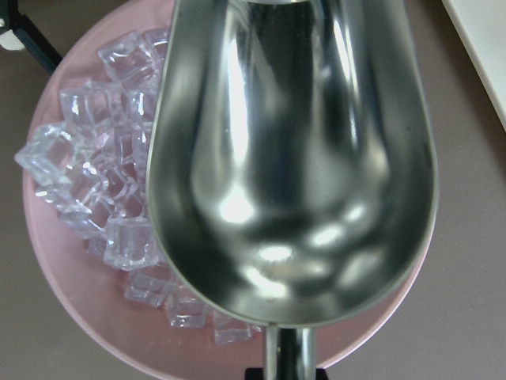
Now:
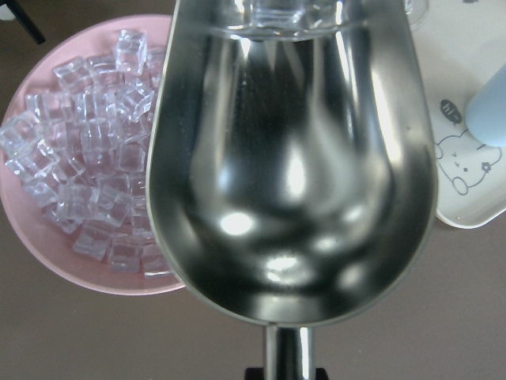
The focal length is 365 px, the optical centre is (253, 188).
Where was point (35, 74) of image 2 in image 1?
[73, 59]
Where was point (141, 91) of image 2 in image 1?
hidden
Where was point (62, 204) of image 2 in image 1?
[111, 238]
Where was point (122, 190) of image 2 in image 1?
hidden
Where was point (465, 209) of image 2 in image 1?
out of view
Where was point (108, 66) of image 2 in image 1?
hidden
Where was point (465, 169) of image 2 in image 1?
out of view
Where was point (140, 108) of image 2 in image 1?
hidden
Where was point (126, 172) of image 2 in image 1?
hidden
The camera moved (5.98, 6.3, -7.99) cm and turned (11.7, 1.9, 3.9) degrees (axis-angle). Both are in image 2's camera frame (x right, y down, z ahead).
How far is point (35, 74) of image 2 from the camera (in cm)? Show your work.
In image 1: (73, 59)
Lens distortion: small
Without the rotation = (73, 59) rotated by (-11.7, -1.9, -3.9) degrees = (61, 149)
Shift in y = 149 − 74 = 75 px
Pixels from centre = 149 − 188 = -39 px
Depth = (focal length × move down − pixels from centre × move ahead) / shift = (365 × 6.3 − (-39) × (-7.99)) / 75 = (2299.5 − 311.61) / 75 = 1987.89 / 75 = 26.5 cm
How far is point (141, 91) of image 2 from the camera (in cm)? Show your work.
In image 1: hidden, so can't triangulate
Depth ≈ 28.4 cm
